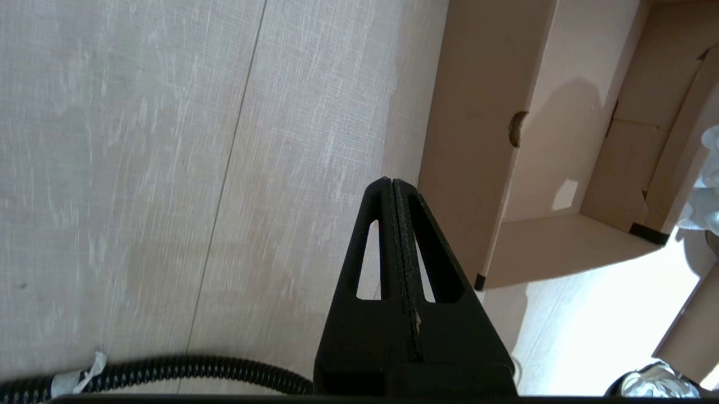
Next: the shoebox at (478, 168) or point (304, 257), which is closer to the camera? the shoebox at (478, 168)
Camera-to-point (574, 378) range? A rough figure will do. about 75 cm
I wonder if point (455, 116) is further away from the camera than point (549, 125). (yes/no) no
I'm wondering how far point (279, 142) is from the shoebox at (478, 168). A rough figure will do. about 17 cm
Now find how far point (455, 116) is from point (304, 248). A rough figure will do. about 19 cm
